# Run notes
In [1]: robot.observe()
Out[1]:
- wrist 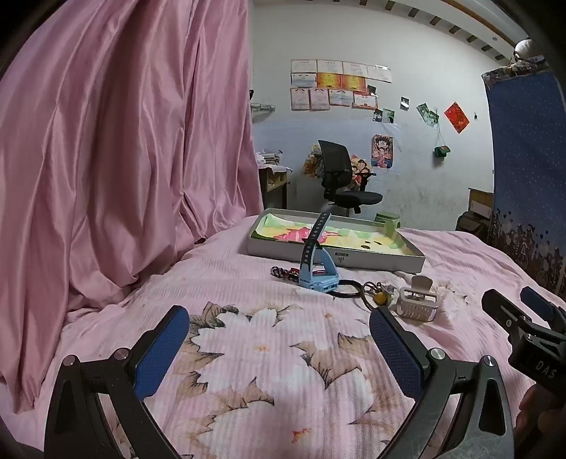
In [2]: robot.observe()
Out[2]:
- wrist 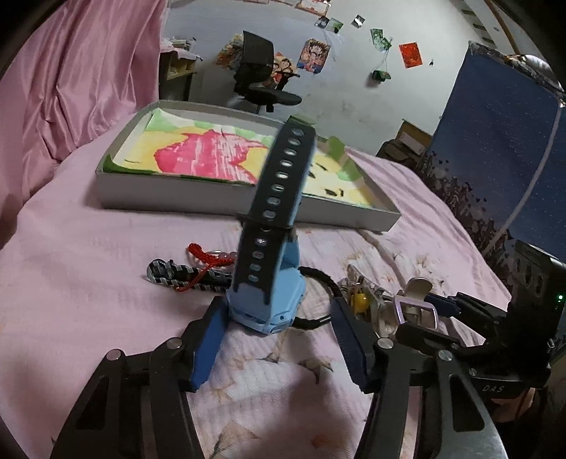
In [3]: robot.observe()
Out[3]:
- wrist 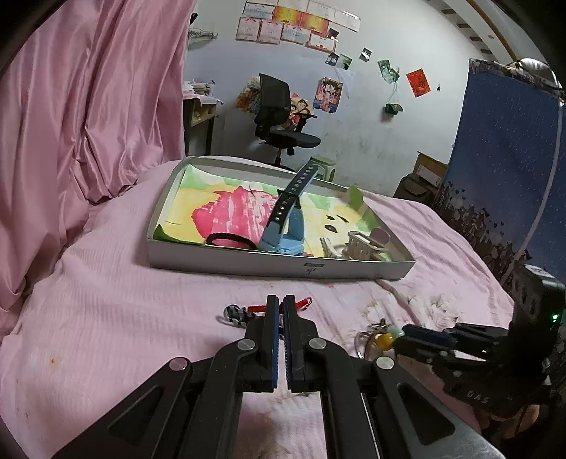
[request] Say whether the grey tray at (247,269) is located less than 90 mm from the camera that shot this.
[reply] no
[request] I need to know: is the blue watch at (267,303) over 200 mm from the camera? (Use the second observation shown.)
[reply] no
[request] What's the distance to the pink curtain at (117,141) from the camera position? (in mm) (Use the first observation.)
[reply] around 372 mm
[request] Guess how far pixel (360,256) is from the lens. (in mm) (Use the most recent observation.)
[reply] around 276 mm
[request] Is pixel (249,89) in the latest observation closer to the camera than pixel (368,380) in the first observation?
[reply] no
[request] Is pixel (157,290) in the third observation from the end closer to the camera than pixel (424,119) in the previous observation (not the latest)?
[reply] yes
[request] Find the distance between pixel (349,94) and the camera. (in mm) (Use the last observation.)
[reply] around 1754 mm
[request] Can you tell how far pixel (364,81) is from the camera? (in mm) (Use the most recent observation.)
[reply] around 1657 mm
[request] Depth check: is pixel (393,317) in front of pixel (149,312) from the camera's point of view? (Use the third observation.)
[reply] no
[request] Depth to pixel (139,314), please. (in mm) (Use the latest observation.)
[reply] around 134 mm
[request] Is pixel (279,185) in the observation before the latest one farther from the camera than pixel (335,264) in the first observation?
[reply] no
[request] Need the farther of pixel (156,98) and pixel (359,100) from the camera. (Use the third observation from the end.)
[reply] pixel (359,100)
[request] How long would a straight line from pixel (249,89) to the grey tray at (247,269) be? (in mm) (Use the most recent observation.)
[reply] around 2084 mm
